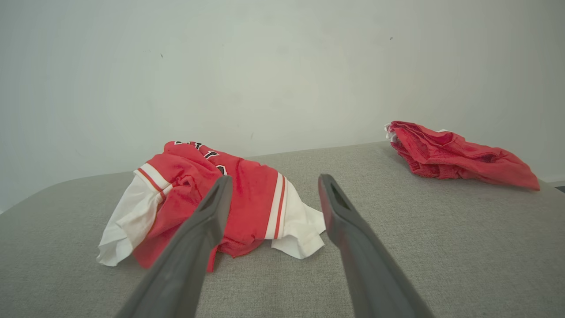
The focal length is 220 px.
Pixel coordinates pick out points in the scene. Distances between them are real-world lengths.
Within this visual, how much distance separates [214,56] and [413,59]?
49.7cm

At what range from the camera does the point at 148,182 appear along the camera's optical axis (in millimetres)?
233

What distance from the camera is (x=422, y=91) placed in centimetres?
55.4

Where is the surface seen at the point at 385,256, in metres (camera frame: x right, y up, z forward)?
(0.031, -0.025, 0.066)

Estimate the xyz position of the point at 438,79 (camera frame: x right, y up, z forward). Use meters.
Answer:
(0.395, 0.247, 0.539)

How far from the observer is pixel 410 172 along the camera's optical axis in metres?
0.338

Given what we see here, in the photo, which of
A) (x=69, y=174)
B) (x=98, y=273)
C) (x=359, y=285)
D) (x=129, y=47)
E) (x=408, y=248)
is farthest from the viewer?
(x=69, y=174)

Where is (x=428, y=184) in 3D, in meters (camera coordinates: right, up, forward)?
(0.205, -0.013, 0.302)

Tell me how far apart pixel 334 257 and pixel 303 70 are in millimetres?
478

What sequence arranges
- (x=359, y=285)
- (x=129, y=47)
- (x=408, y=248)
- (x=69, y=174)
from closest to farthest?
(x=359, y=285) < (x=408, y=248) < (x=129, y=47) < (x=69, y=174)

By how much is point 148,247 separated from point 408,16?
674 millimetres

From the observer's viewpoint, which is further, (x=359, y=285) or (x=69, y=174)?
(x=69, y=174)

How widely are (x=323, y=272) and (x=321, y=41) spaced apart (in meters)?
0.522

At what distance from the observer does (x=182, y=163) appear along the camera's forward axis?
230 mm

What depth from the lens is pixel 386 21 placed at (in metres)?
0.491

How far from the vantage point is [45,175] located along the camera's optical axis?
71.8 centimetres

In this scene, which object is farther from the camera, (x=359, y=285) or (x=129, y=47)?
(x=129, y=47)

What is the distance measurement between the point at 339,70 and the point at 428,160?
361 mm

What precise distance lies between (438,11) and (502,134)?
1.297ft

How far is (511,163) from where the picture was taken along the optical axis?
271mm

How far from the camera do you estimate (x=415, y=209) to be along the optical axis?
0.266 m

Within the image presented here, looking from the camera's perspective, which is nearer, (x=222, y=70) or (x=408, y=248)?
(x=408, y=248)

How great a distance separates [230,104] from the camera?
591mm
